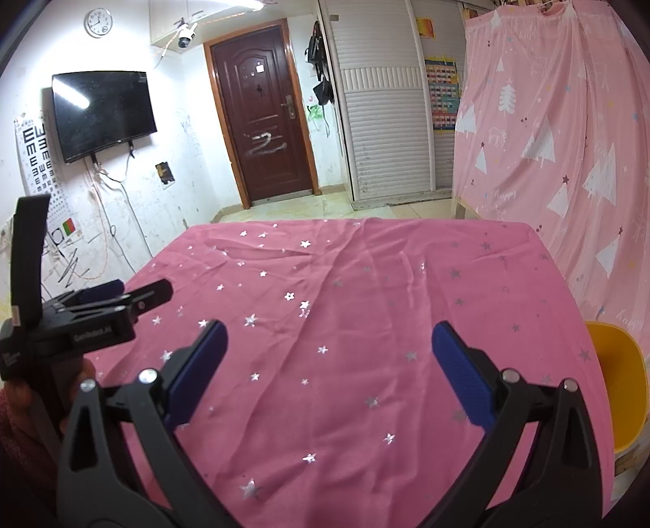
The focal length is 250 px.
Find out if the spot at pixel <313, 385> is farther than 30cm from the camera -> No.
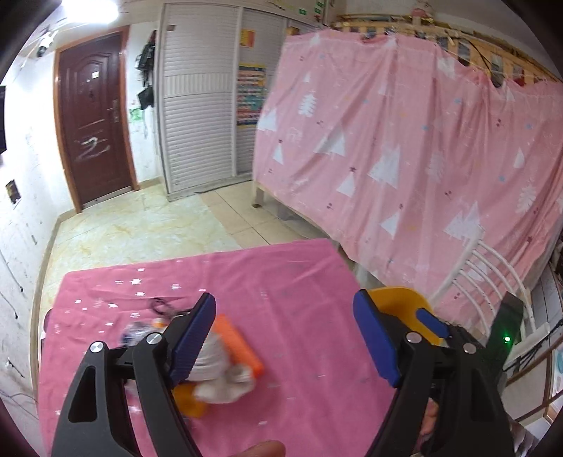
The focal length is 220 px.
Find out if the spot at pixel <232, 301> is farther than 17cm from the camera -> Yes.
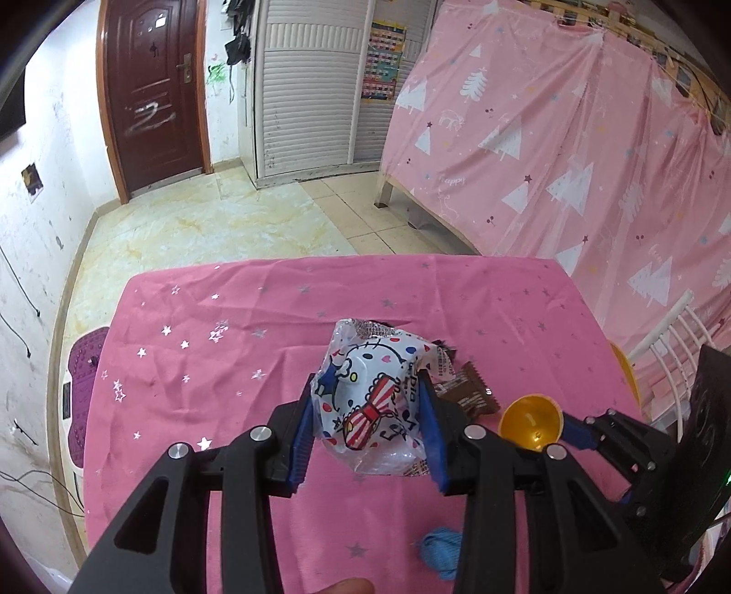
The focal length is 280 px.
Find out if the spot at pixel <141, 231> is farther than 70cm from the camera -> Yes.
